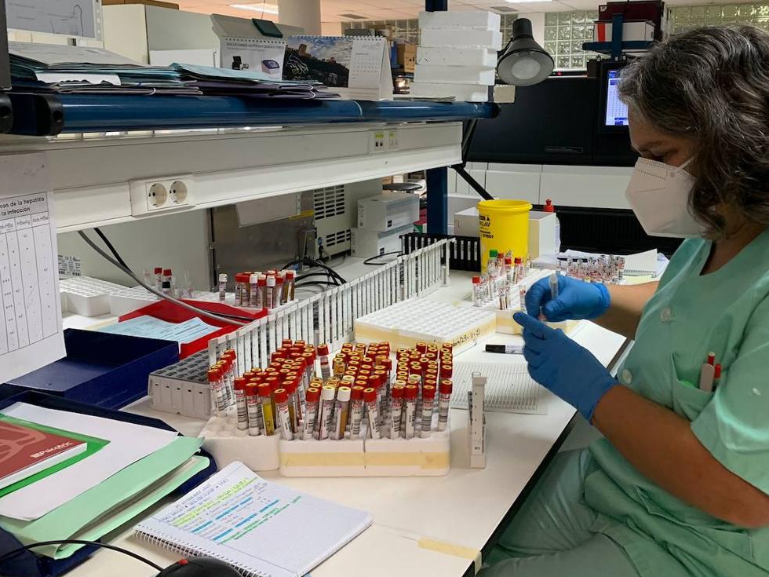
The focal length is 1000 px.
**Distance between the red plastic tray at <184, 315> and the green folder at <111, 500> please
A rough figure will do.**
521 mm

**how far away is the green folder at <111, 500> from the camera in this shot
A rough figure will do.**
1005 mm

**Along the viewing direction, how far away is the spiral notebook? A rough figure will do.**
1021 mm

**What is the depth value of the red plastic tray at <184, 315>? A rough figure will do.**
1490 mm

